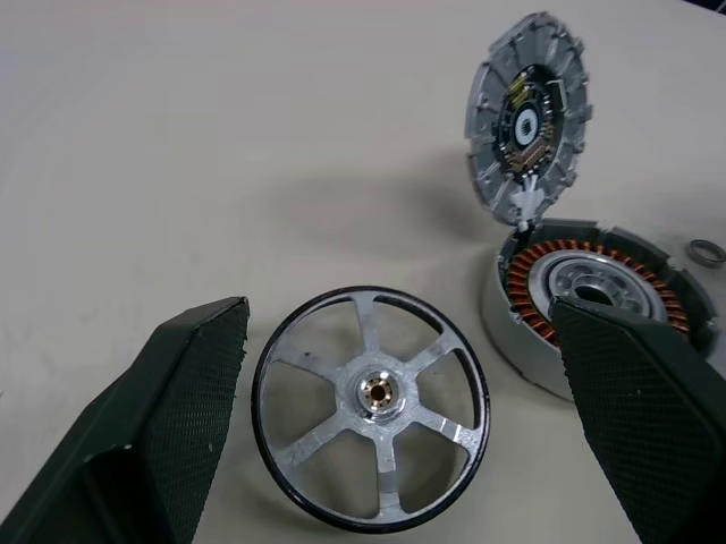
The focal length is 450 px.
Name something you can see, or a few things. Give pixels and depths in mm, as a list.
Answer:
- spoked rotor (371, 421): 141 mm

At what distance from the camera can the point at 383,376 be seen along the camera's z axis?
0.15 meters

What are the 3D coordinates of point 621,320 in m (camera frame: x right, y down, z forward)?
(0.047, 0.008, 0.078)

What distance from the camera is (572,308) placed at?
94 millimetres

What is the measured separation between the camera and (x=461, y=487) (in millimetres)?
132

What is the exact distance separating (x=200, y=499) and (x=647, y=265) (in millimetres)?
210

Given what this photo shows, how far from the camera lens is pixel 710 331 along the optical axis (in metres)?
0.17

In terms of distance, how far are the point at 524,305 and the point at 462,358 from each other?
40 mm

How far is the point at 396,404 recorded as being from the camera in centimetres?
14.3

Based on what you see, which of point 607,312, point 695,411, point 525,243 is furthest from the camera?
point 525,243

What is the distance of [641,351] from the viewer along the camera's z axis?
0.231 feet

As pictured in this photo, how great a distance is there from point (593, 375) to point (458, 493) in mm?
67

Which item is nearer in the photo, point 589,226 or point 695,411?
point 695,411

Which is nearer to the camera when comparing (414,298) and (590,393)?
(590,393)

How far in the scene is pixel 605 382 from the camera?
0.265ft

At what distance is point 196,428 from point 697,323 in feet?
0.65

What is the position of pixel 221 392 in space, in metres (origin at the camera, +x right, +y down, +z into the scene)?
(-0.026, 0.023, 0.084)

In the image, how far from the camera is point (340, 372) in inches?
5.80
